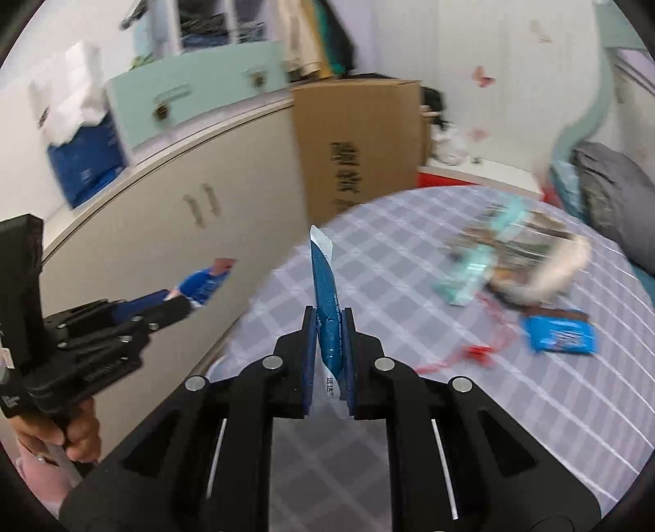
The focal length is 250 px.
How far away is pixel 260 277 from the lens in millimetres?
1055

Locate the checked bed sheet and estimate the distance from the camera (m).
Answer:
(477, 423), 0.047 m

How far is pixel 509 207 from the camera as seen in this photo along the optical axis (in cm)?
21.8

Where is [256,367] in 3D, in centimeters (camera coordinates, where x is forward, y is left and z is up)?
(7.5, 2.4, -3.8)

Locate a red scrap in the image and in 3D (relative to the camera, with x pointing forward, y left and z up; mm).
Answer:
[477,351], at (164, -117, -78)

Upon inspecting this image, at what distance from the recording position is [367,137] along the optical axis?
0.823 meters

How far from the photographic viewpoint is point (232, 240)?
0.859 m

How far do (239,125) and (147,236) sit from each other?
459 mm

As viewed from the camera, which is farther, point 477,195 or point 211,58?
point 211,58

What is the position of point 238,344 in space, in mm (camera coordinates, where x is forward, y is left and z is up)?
(197, 78, -79)

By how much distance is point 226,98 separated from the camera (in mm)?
727

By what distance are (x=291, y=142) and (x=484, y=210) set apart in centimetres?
86.4

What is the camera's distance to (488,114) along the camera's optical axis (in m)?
1.040

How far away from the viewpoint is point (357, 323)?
204 mm

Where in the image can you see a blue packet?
(559, 335)

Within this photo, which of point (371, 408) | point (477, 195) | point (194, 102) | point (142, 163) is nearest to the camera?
point (371, 408)

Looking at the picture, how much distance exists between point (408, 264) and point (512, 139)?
1.403m

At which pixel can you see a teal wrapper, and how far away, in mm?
(462,280), 208 mm

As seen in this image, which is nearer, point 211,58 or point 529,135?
point 211,58

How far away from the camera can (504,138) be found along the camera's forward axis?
1.070 metres

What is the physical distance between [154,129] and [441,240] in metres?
0.793
